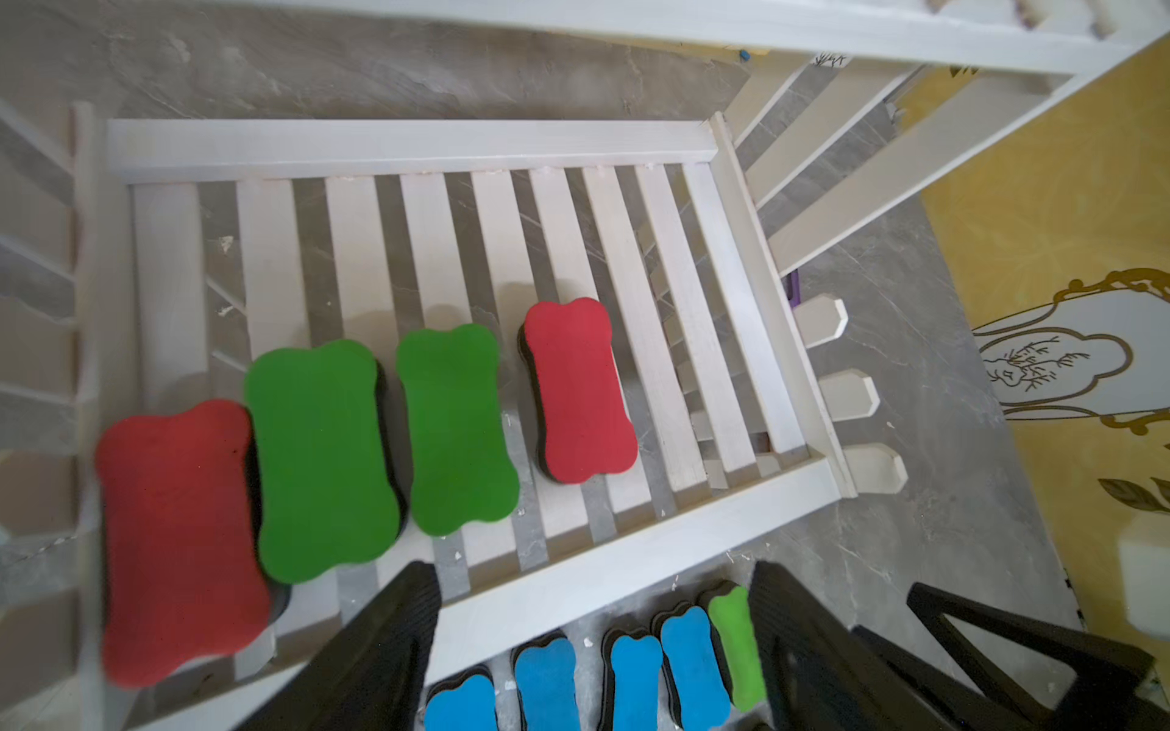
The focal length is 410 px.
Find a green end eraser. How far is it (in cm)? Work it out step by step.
Pixel: (465, 485)
Edge pixels: (445, 331), (468, 521)
Size in pixels = √((468 − 445)² + (521 − 331)²) = 191 px
Real size ≈ 6.6 cm
Distance = focal length × real size / size in pixels = 410 × 6.6 / 191 = 14.2 cm
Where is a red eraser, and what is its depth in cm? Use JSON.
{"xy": [189, 589], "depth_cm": 11.5}
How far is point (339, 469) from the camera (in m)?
0.133
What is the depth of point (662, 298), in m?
0.217
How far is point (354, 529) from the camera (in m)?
0.130
